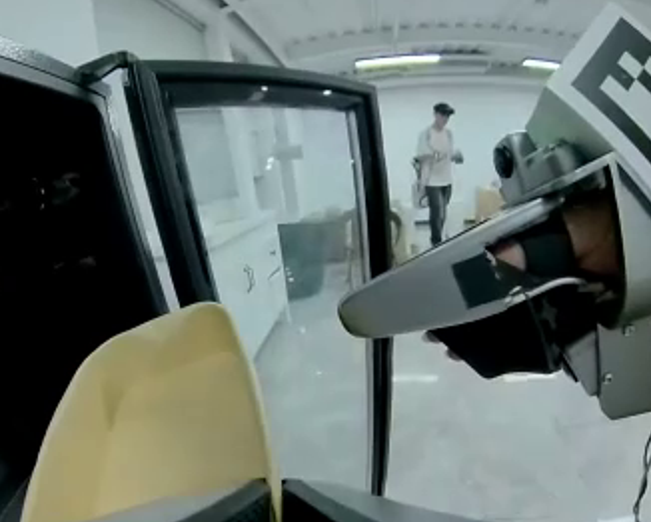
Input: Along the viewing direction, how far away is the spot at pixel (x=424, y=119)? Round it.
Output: It's 457 centimeters away.
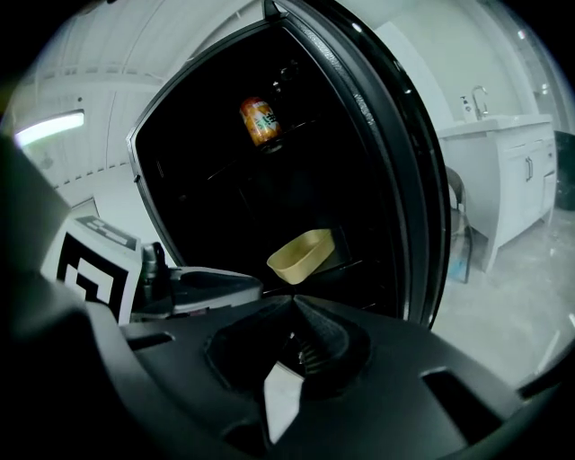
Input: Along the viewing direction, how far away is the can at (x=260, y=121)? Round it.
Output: It's 21 centimeters away.
